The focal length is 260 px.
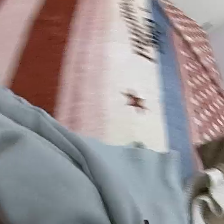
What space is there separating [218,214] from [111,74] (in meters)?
0.296

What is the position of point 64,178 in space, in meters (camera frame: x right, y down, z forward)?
(-0.018, 0.025, 0.094)

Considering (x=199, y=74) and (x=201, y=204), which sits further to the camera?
(x=199, y=74)

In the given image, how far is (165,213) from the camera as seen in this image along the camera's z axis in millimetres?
315

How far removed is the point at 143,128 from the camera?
428mm

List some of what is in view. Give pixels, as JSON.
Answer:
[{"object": "small light blue garment", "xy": [41, 167]}]

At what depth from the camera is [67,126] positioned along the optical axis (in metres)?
0.328

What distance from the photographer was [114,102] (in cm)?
41.3

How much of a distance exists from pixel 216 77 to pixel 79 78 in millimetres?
572

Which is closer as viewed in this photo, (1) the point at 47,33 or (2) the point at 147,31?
(1) the point at 47,33

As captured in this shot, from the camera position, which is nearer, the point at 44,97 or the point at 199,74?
the point at 44,97

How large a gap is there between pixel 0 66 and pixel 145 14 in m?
0.496

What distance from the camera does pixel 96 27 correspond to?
0.497 meters

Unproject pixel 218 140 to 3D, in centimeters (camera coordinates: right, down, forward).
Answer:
(21.3, 5.1, 48.4)

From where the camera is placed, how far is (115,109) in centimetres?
40.7

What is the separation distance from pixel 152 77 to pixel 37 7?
0.876 ft

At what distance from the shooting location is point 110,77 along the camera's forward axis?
440 mm

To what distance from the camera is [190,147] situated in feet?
1.648
